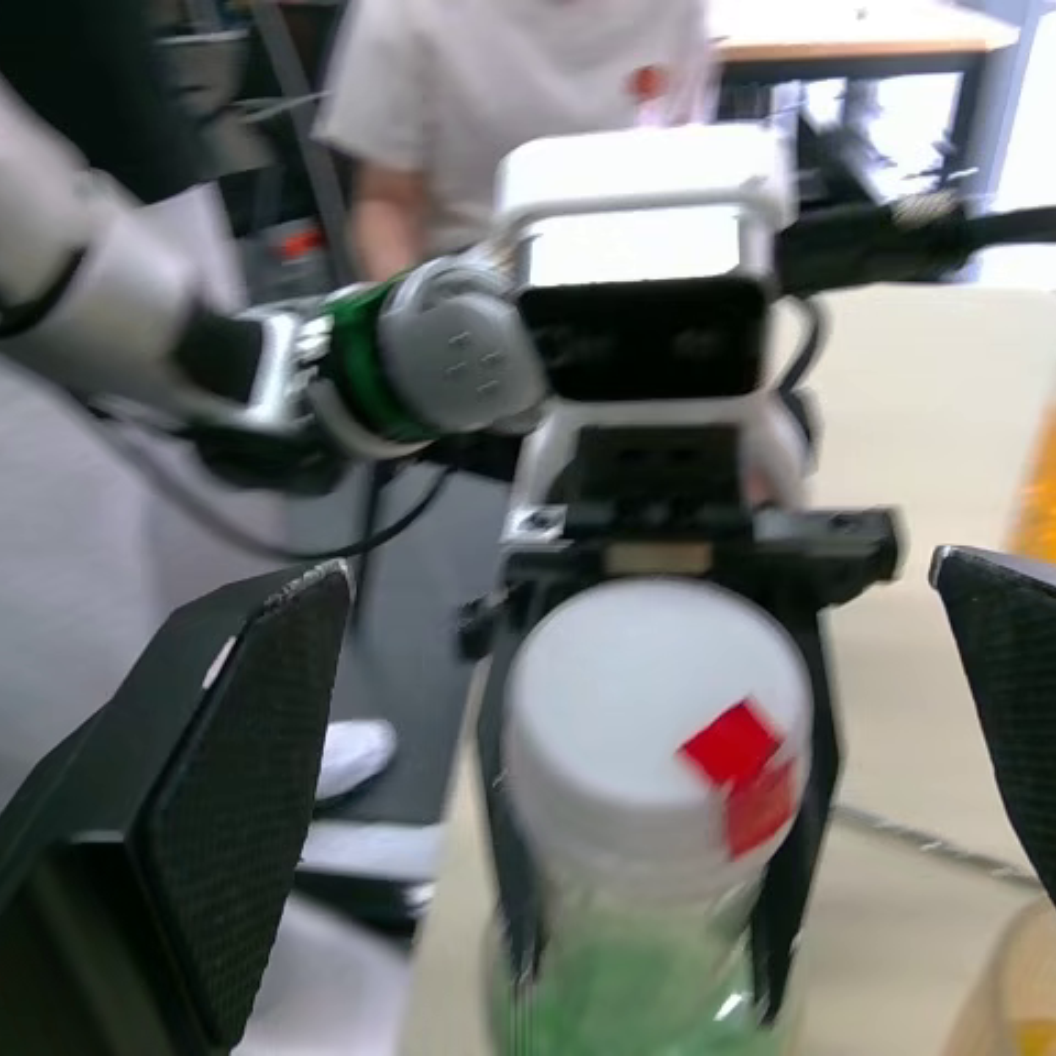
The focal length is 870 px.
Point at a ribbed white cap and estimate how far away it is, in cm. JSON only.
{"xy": [639, 661], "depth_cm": 9.8}
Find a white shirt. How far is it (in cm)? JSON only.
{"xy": [438, 82], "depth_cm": 92.0}
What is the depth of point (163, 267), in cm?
30.0
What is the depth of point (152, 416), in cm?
32.4
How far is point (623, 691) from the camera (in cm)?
9.5
